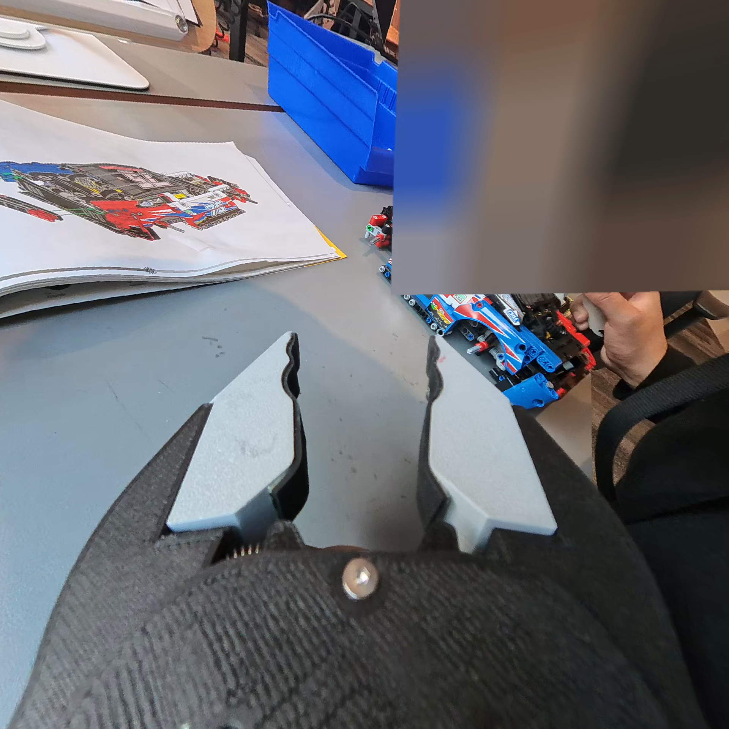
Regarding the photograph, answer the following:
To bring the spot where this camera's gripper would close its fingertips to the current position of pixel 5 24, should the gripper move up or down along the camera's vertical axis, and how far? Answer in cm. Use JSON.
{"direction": "up", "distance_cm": 31.6}

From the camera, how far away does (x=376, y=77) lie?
566 mm

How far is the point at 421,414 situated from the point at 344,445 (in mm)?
67

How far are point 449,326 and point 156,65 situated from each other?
52.4 centimetres

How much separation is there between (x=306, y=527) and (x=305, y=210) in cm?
31.0

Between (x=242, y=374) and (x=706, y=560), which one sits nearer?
(x=242, y=374)

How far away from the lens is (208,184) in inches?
11.23

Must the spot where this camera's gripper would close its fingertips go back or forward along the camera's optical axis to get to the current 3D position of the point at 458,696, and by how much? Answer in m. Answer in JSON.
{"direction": "back", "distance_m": 0.113}

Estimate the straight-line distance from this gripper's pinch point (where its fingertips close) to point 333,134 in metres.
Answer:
0.410

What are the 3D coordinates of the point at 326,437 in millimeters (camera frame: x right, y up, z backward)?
(-23, -44, -182)

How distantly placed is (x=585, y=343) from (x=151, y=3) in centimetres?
51.5

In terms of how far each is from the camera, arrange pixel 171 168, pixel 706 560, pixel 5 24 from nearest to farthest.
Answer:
pixel 706 560 → pixel 171 168 → pixel 5 24

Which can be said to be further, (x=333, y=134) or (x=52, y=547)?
(x=333, y=134)

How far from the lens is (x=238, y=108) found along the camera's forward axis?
428mm

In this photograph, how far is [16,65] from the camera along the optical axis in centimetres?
27.8

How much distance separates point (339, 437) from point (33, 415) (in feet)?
0.464

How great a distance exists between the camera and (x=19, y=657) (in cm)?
9.6

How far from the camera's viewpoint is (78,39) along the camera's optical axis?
35.4 centimetres

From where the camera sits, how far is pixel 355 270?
30.1 cm

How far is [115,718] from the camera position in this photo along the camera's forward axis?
0.037 m

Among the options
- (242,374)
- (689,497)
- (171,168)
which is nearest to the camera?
(242,374)

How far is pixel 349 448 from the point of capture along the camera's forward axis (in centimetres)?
18.4

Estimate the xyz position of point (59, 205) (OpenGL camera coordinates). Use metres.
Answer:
(-0.179, 0.093, -0.180)

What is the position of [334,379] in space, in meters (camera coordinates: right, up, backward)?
(-0.021, -0.010, -0.210)

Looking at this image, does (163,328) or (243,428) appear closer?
(243,428)

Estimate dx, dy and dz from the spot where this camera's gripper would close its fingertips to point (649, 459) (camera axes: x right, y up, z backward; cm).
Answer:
(20.3, -8.3, -6.5)

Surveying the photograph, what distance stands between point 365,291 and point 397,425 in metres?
0.137
